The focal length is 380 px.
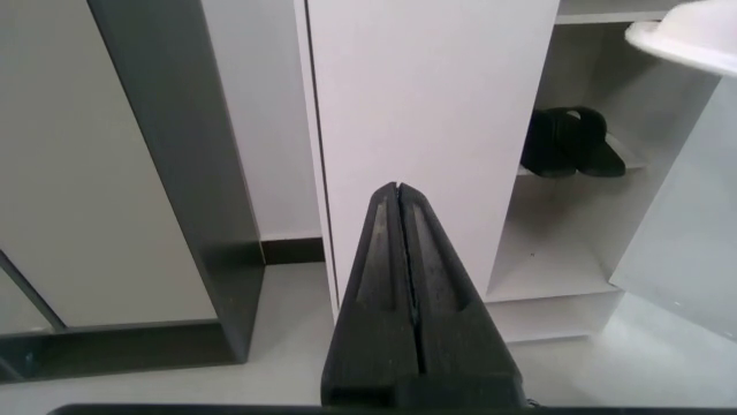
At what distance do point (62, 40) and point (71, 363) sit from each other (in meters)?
0.547

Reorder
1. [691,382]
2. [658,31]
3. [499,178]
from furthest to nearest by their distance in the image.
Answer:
[691,382]
[499,178]
[658,31]

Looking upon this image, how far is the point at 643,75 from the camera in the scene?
20.03 inches

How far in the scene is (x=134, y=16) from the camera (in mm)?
359

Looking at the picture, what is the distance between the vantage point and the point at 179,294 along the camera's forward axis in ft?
1.689

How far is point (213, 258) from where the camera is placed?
52.5 centimetres

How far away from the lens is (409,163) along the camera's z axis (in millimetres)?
416

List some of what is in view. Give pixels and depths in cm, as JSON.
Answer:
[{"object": "floor", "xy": [288, 345], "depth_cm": 66.7}]

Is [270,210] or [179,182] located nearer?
[179,182]

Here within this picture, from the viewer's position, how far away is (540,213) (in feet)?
2.330

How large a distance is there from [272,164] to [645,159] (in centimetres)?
57.8

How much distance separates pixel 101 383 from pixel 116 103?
0.507 metres

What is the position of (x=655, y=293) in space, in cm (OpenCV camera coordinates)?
(41.5, 11.7, 53.8)

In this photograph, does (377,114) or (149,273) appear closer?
(377,114)

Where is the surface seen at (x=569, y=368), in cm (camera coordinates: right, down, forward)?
(33.2, 25.7, 61.6)

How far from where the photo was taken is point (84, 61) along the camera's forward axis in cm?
33.5

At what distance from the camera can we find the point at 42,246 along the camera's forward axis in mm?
450

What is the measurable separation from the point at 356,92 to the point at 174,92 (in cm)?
22.5
